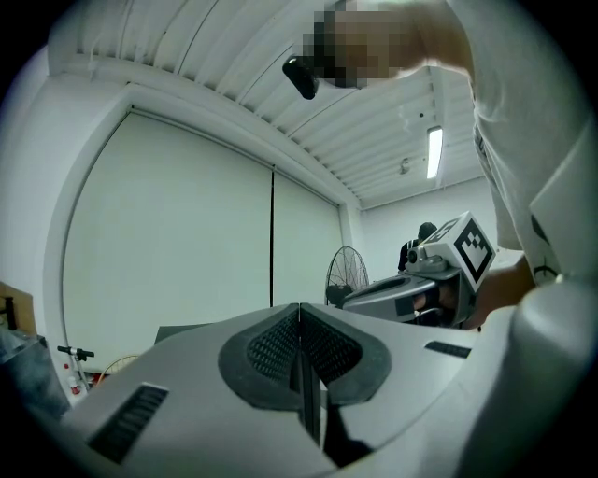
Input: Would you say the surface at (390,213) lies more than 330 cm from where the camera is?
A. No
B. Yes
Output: A
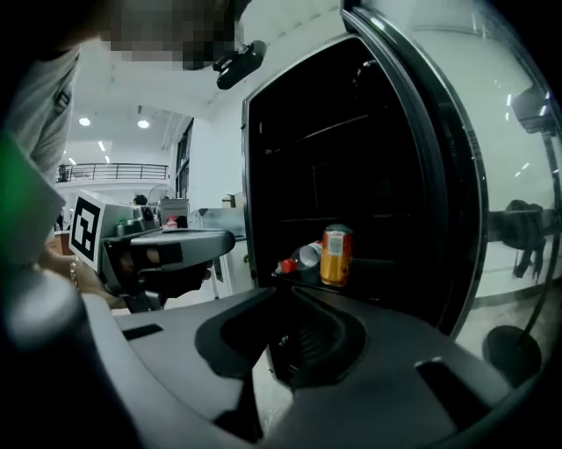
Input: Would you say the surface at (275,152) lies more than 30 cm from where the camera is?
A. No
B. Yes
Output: B
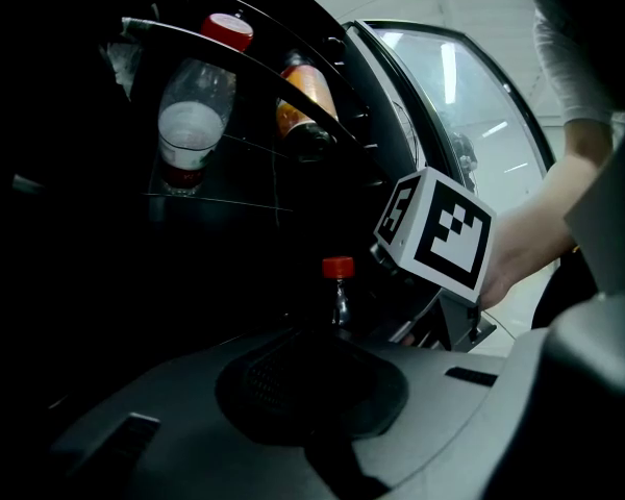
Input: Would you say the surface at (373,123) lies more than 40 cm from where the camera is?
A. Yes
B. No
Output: B
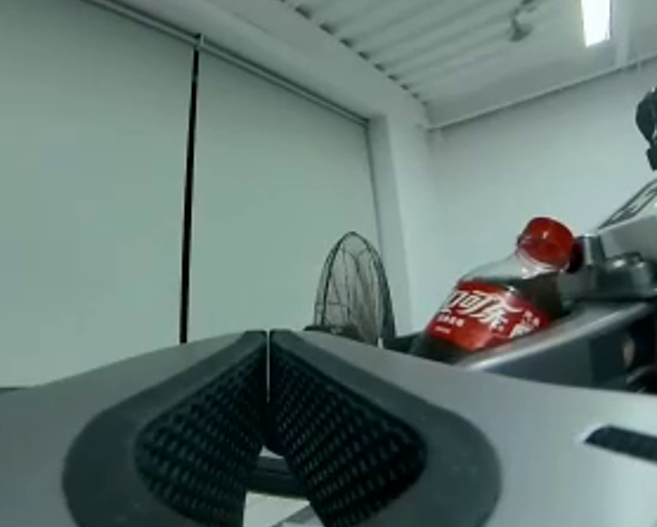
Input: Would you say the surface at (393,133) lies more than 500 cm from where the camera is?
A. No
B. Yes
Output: A
